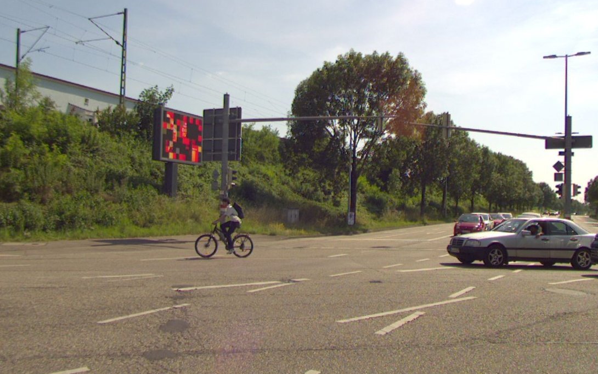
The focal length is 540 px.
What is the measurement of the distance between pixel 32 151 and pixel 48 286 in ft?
62.9

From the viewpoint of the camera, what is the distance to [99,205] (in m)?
24.9

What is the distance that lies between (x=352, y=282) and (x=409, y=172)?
181 feet

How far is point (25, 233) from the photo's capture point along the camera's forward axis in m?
20.9

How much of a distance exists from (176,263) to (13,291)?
19.6ft

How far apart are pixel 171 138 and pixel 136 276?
1975cm

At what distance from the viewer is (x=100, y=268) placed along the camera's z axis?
12.7m

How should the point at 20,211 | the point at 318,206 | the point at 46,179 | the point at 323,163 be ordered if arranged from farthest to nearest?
the point at 318,206 → the point at 323,163 → the point at 46,179 → the point at 20,211

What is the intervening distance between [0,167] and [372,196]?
43437mm

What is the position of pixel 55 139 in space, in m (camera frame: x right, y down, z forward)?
(-12.41, -2.32, 27.36)

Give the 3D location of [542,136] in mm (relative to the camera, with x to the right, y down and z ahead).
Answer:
(11910, -2382, 27110)

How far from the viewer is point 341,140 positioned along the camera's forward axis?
151 feet

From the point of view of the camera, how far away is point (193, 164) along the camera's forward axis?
105ft

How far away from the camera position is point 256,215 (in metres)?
31.9

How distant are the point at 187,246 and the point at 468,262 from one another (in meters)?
10.7

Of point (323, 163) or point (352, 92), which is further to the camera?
point (352, 92)

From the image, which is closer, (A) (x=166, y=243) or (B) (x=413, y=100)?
(A) (x=166, y=243)

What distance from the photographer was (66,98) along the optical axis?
64486 millimetres

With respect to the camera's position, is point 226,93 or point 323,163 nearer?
point 226,93

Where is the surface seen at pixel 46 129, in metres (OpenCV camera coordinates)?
(-13.77, -2.98, 29.27)

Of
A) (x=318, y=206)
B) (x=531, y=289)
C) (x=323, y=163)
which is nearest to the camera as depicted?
(x=531, y=289)

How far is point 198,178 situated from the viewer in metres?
35.3

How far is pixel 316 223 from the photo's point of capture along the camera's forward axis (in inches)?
1451
